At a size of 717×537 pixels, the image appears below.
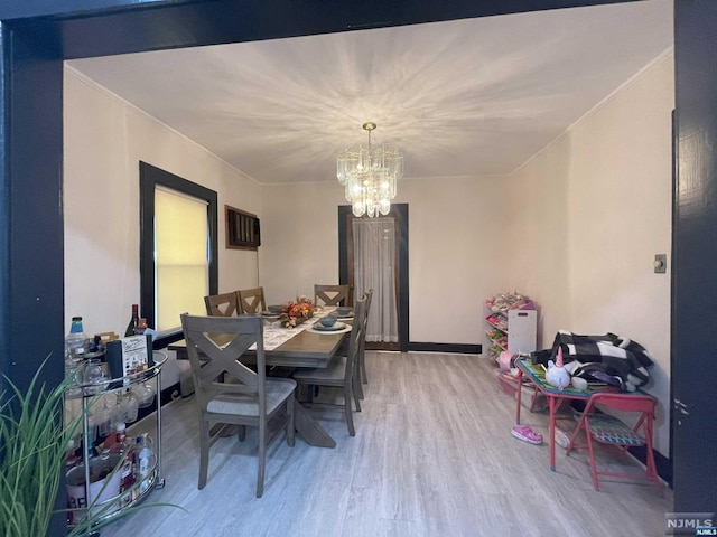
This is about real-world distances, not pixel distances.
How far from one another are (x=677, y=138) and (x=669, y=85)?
51.8 inches

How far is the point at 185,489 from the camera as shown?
159cm

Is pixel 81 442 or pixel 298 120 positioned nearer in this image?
pixel 81 442

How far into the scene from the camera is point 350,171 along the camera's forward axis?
2.46 m

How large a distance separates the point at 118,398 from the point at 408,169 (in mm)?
3485

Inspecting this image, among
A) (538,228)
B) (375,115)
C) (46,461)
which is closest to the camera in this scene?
(46,461)

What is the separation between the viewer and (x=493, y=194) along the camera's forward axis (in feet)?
12.9

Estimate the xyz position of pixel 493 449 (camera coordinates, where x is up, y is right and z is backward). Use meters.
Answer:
(-1.21, 0.90, -1.92)

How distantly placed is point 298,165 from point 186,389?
104 inches

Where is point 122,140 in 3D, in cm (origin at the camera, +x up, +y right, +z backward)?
(93, -172, -210)

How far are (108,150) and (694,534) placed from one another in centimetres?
334

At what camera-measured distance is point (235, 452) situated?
1914 millimetres

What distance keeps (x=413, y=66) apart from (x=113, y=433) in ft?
8.94

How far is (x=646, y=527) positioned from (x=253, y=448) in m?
2.15

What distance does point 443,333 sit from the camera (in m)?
4.03

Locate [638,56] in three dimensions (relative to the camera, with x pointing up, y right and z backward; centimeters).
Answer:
(119, 156, -161)

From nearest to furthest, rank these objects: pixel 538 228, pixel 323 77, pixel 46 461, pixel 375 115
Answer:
pixel 46 461, pixel 323 77, pixel 375 115, pixel 538 228

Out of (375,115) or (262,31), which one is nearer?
(262,31)

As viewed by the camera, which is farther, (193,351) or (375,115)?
(375,115)

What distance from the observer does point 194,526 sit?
4.48ft

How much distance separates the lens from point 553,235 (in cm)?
276

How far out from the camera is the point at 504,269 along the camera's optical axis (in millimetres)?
3885

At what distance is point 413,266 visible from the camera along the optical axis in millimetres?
4070
